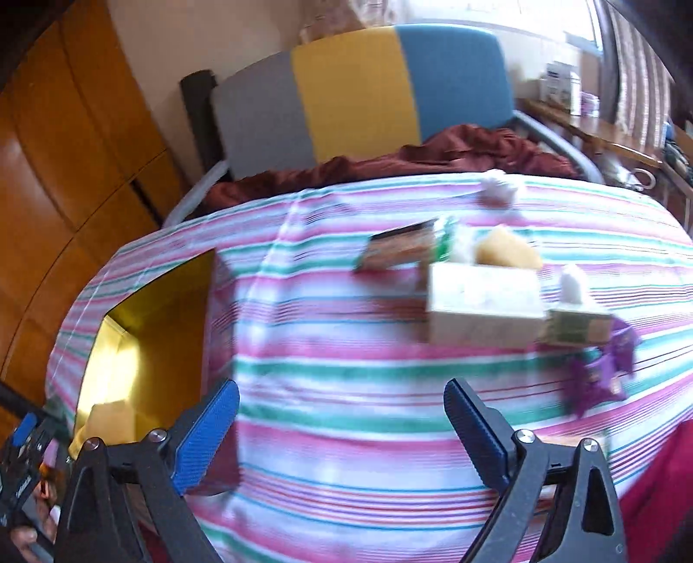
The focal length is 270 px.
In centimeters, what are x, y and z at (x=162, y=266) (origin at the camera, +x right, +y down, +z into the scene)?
(-36.8, -7.2, 45.8)

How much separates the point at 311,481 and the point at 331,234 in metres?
0.29

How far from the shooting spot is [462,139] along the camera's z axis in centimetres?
47.3

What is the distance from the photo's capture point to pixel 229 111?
30.73 inches

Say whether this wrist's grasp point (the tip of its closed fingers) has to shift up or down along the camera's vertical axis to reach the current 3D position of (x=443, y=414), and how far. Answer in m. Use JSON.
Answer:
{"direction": "down", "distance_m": 0.051}

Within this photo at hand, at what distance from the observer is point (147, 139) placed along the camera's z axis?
0.92 m

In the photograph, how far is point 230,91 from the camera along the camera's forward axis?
0.73 meters

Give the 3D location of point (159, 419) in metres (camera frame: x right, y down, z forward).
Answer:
(-0.213, 0.138, 0.239)

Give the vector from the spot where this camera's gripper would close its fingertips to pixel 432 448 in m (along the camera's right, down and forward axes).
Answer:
(0.067, 0.073, 0.040)

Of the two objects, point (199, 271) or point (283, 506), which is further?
point (199, 271)

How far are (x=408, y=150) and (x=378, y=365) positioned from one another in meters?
0.54

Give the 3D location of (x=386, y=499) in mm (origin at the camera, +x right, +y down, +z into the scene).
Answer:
(33, 143, 151)

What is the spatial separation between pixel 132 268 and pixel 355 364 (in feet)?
2.07

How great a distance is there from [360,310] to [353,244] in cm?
10.4

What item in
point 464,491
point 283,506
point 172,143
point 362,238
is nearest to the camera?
point 464,491

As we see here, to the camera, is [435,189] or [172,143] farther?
[172,143]

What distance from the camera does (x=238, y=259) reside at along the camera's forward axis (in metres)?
0.38

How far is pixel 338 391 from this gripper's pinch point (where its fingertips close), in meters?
0.10

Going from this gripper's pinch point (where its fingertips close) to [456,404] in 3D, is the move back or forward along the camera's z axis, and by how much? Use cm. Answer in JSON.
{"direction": "back", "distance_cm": 3.3}

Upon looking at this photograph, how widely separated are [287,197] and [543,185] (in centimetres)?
47.0

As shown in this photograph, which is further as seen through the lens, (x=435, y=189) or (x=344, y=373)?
(x=435, y=189)

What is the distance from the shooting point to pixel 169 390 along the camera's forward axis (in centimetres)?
26.2

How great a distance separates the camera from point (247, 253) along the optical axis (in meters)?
0.38

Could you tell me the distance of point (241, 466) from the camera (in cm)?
19.2

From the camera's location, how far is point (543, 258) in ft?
0.81

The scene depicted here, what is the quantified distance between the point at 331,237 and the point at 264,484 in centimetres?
29.8

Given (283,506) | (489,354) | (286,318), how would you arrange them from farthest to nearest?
(286,318) > (489,354) > (283,506)
